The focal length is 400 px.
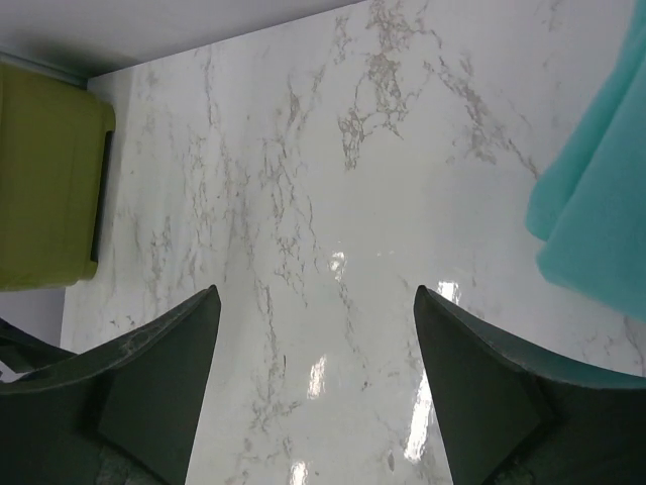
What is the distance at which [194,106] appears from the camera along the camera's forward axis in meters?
0.50

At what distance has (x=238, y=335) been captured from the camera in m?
0.42

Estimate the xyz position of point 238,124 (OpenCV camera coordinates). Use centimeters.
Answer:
(-9.0, -13.0, 43.2)

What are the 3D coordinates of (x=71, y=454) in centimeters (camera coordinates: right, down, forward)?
(-4.0, 3.4, 6.3)

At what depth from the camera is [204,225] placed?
0.47 m

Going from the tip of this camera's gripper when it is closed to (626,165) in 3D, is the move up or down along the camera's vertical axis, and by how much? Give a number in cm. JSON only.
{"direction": "up", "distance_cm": 5.6}

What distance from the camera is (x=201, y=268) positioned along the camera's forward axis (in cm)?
47.3

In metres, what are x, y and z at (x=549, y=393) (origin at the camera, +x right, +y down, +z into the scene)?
(0.036, 0.024, 0.062)

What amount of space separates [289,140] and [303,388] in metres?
0.23

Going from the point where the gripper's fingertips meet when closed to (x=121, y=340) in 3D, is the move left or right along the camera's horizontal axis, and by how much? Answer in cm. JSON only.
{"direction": "left", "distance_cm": 4.7}

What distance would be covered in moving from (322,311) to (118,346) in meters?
0.25

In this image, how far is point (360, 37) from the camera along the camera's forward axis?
12.62 inches

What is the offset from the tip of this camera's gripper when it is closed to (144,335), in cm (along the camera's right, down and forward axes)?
(-4.2, 0.2, -5.1)

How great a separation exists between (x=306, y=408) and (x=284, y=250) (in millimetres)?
143

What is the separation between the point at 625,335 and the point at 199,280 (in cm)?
40.8

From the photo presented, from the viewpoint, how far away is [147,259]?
0.57m

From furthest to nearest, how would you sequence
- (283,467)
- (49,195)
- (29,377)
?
(49,195) > (283,467) > (29,377)

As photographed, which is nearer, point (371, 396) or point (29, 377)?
point (29, 377)

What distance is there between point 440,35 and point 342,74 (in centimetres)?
8.8

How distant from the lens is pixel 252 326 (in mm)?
401

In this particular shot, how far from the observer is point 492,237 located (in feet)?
0.80

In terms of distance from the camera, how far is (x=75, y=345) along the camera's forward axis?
78.7 cm

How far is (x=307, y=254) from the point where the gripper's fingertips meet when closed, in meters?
0.20

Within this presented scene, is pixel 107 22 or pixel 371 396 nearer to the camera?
pixel 371 396

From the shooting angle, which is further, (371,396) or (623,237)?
(371,396)

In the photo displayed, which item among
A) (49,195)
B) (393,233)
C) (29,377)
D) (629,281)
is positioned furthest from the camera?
(49,195)

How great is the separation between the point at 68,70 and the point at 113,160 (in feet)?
0.86
